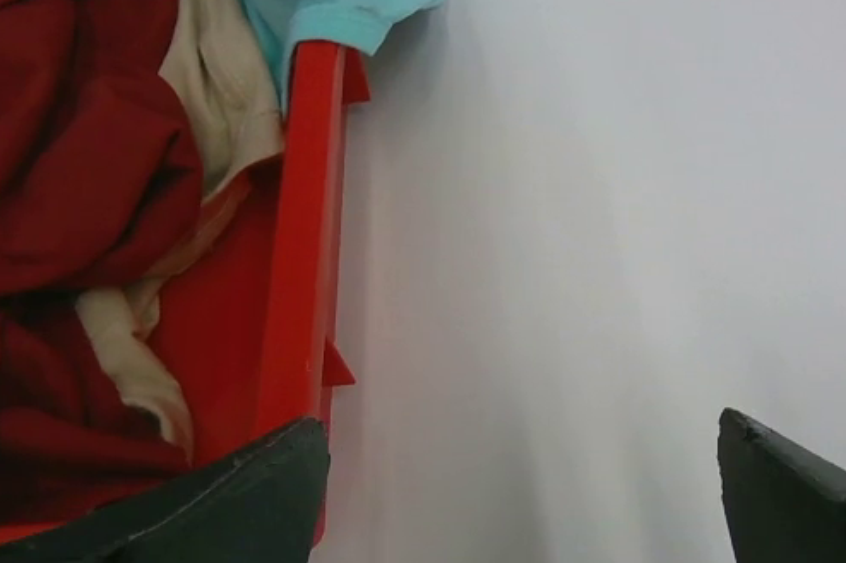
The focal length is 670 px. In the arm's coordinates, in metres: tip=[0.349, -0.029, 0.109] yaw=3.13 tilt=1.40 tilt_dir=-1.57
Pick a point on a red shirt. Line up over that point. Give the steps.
Red shirt: pixel (52, 190)
Where the gripper would land: (534, 534)
Offset right in the picture: about -0.152 m
Offset up in the picture: about 0.090 m
Picture right, in the arm's axes = (cos(yaw), sin(yaw)) = (cos(3.13), sin(3.13)) = (-1.000, 0.012)
Picture up, in the arm's axes = (-sin(yaw), cos(yaw)) = (-0.012, -1.000)
Move = offset right * picture right + offset up * picture up = -0.152 * (-1.000, 0.012) + 0.090 * (-0.012, -1.000) = (0.151, -0.092) m
New position = tip + move = (0.349, -0.029) + (0.151, -0.092) = (0.500, -0.121) m
Distance to move = sqrt(0.151^2 + (-0.092)^2) = 0.177 m
Lined up to begin with (within 0.02 m)? 0.177 >= 0.02, so no
